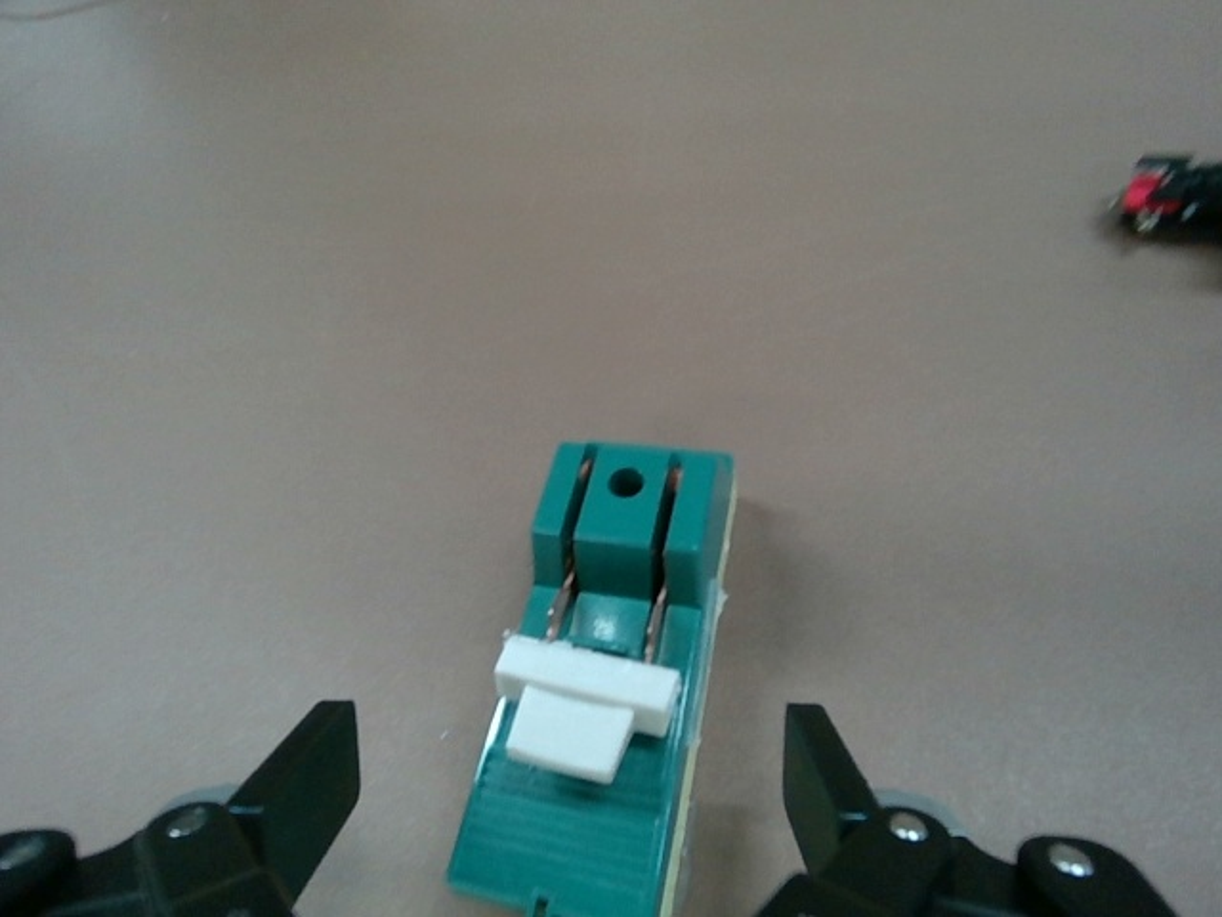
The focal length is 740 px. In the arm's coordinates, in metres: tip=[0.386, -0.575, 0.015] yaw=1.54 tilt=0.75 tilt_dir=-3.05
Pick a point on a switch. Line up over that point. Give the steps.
Switch: pixel (569, 767)
Where the gripper would land: (570, 746)
Error right in the image ≈ 0.003 m
Error up in the image ≈ -0.009 m
Image right, in the arm's axes = (cos(yaw), sin(yaw)) = (cos(1.54), sin(1.54)) = (0.031, 1.000)
Image up, in the arm's axes = (-sin(yaw), cos(yaw)) = (-1.000, 0.031)
Move = error right × image right + error up × image up = 0.003 × (0.031, 1.000) + (-0.009) × (-1.000, 0.031) = (0.009, 0.003) m
Target = tip + move = (0.386, -0.575) + (0.009, 0.003) = (0.395, -0.572) m
Length of the move = √(0.009² + 0.003²) = 0.009 m
Lined up already (within 0.02 m)? 0.009 < 0.02, so yes
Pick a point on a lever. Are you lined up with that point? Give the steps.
Lever: pixel (583, 700)
Where the gripper would land: (570, 746)
Error right in the image ≈ 0.006 m
Error up in the image ≈ 0.004 m
Image right, in the arm's axes = (cos(yaw), sin(yaw)) = (cos(1.54), sin(1.54)) = (0.031, 1.000)
Image up, in the arm's axes = (-sin(yaw), cos(yaw)) = (-1.000, 0.031)
Move = error right × image right + error up × image up = 0.006 × (0.031, 1.000) + 0.004 × (-1.000, 0.031) = (-0.004, 0.006) m
Target = tip + move = (0.386, -0.575) + (-0.004, 0.006) = (0.382, -0.569) m
Length of the move = √((-0.004)² + 0.006²) = 0.007 m
Lined up (within 0.02 m)? 0.007 < 0.02, so yes
